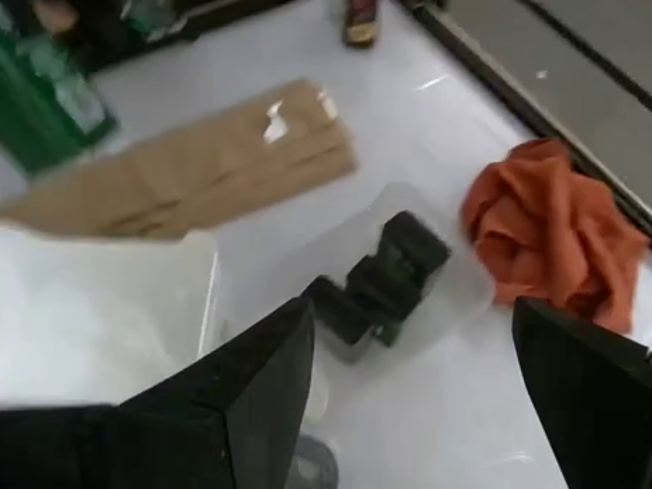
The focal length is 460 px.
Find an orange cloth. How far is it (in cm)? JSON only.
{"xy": [559, 247], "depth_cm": 41.5}
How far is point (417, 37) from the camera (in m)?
0.626
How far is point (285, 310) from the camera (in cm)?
9.6
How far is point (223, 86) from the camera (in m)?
0.560
